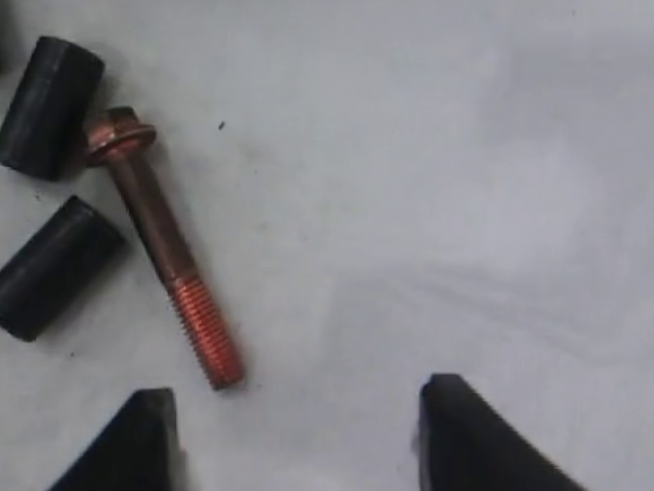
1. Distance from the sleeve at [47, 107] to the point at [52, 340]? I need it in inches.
Measured point to point, the point at [52, 340] and the sleeve at [47, 107] are 2.3 inches apart.
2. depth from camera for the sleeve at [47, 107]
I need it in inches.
The range from the camera to the sleeve at [47, 107] is 7.3 inches.
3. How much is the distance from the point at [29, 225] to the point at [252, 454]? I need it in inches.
From the point at [29, 225] to the point at [252, 454] it is 3.2 inches.
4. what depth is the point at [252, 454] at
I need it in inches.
Judging by eye, the point at [252, 454] is 7.5 inches from the camera.
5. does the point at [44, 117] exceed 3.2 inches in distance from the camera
yes
